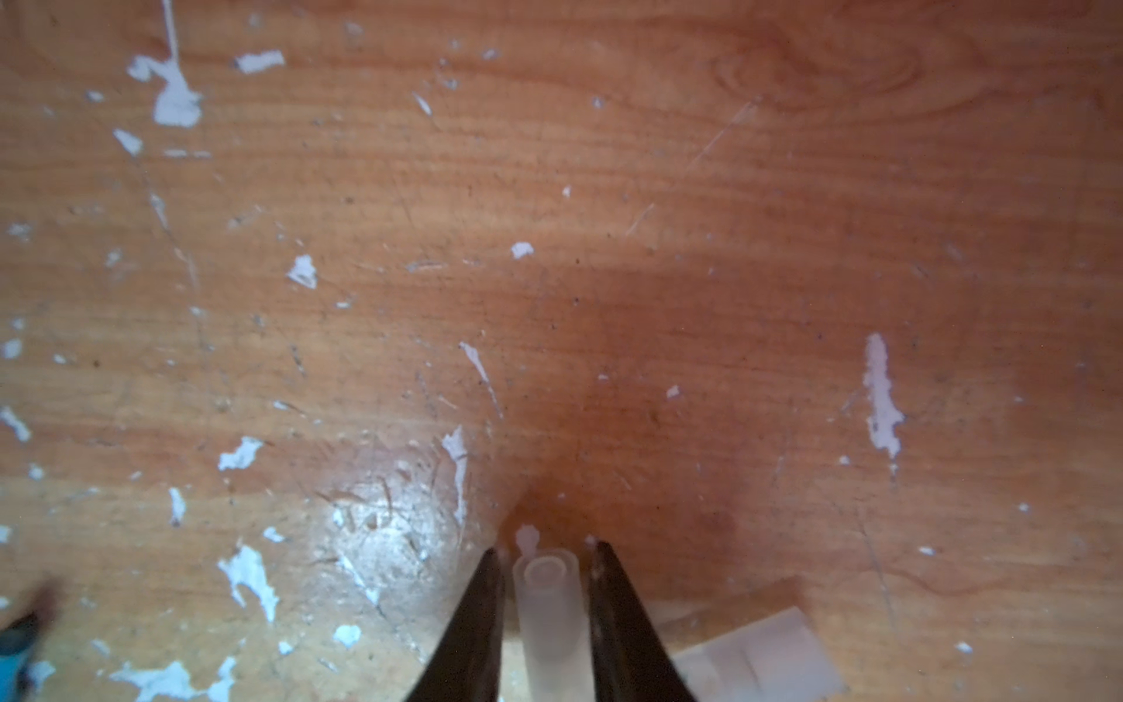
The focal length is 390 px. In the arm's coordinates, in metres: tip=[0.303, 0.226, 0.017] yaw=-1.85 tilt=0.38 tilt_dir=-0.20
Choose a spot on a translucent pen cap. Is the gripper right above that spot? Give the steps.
Translucent pen cap: pixel (550, 607)
Where the gripper would land: (543, 564)
Offset right in the picture ≈ 0.002 m
Offset up in the picture ≈ -0.009 m
Picture right, in the arm's axes = (cos(yaw), sin(yaw)) = (cos(-1.85), sin(-1.85)) = (-0.276, -0.961)
Picture up, in the arm's axes = (-sin(yaw), cos(yaw)) = (0.961, -0.276)
Move = offset right × picture right + offset up × picture up = 0.002 × (-0.276, -0.961) + (-0.009) × (0.961, -0.276) = (-0.009, 0.001) m
Goal = tip + move = (0.303, 0.226) + (-0.009, 0.001) = (0.294, 0.227) m
Length of the move = √((-0.009)² + 0.001²) = 0.009 m
Lined up (within 0.02 m)? 0.009 < 0.02, so yes
